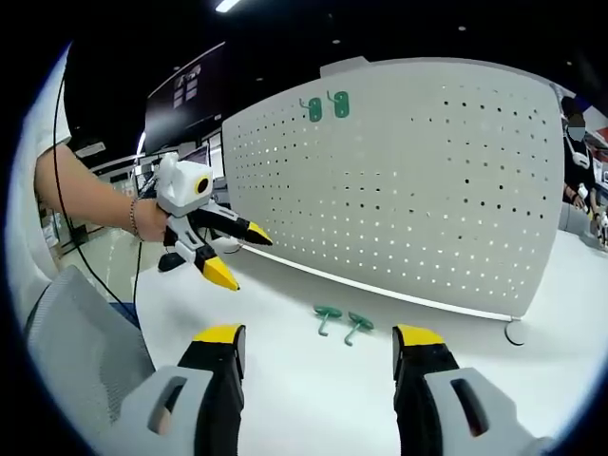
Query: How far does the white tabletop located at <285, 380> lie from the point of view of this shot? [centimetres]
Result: Approximately 18.7 cm
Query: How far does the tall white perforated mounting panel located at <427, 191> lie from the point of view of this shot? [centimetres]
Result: Approximately 23.9 cm
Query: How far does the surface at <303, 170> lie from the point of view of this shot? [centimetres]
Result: Approximately 35.1 cm
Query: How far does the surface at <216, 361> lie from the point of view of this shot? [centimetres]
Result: Approximately 6.5 cm
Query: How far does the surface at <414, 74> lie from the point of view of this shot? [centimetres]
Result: Approximately 18.4 cm
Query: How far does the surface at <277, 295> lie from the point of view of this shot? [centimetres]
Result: Approximately 35.2 cm
